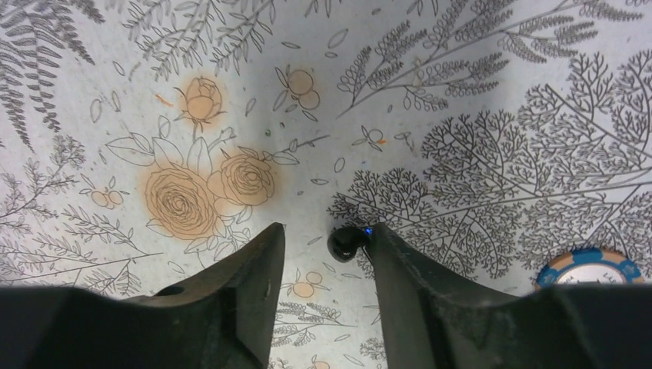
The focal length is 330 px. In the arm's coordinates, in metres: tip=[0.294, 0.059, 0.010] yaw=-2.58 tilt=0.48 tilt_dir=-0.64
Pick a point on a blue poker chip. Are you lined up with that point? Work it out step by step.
Blue poker chip: at (585, 265)
Spot straight below the gripper: (330, 220)
Gap right in the image ~ 0.110 m
Gap up in the image ~ -0.009 m
Image right, in the arm's axes = (cos(yaw), sin(yaw)) = (cos(-2.58), sin(-2.58)) = (-0.846, -0.533)
Image up, in the arm's axes = (-sin(yaw), cos(yaw)) = (0.533, -0.846)
Move = gap right * image right + gap up * image up = 0.110 * (-0.846, -0.533) + (-0.009) * (0.533, -0.846) = (-0.098, -0.051) m
Target = tip + move = (0.294, 0.059) + (-0.098, -0.051) = (0.196, 0.008) m
Distance to move = sqrt((-0.098)**2 + (-0.051)**2) = 0.110 m
Lined up (within 0.02 m)? 0.110 >= 0.02, so no
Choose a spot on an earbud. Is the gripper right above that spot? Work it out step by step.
Earbud: at (349, 238)
Spot straight below the gripper: (330, 220)
Gap right in the image ~ 0.010 m
Gap up in the image ~ -0.007 m
Image right, in the arm's axes = (cos(yaw), sin(yaw)) = (cos(-2.58), sin(-2.58)) = (-0.846, -0.533)
Image up, in the arm's axes = (-sin(yaw), cos(yaw)) = (0.533, -0.846)
Move = gap right * image right + gap up * image up = 0.010 * (-0.846, -0.533) + (-0.007) * (0.533, -0.846) = (-0.012, 0.001) m
Target = tip + move = (0.294, 0.059) + (-0.012, 0.001) = (0.282, 0.060) m
Distance to move = sqrt((-0.012)**2 + 0.001**2) = 0.012 m
Lined up (within 0.02 m)? 0.012 < 0.02, so yes
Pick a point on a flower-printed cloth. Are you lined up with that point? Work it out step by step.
Flower-printed cloth: at (211, 118)
Spot straight below the gripper: (330, 220)
Gap right in the image ~ -0.053 m
Gap up in the image ~ 0.047 m
Image right, in the arm's axes = (cos(yaw), sin(yaw)) = (cos(-2.58), sin(-2.58)) = (-0.846, -0.533)
Image up, in the arm's axes = (-sin(yaw), cos(yaw)) = (0.533, -0.846)
Move = gap right * image right + gap up * image up = -0.053 * (-0.846, -0.533) + 0.047 * (0.533, -0.846) = (0.070, -0.012) m
Target = tip + move = (0.294, 0.059) + (0.070, -0.012) = (0.364, 0.047) m
Distance to move = sqrt(0.070**2 + (-0.012)**2) = 0.071 m
Lined up (within 0.02 m)? 0.071 >= 0.02, so no
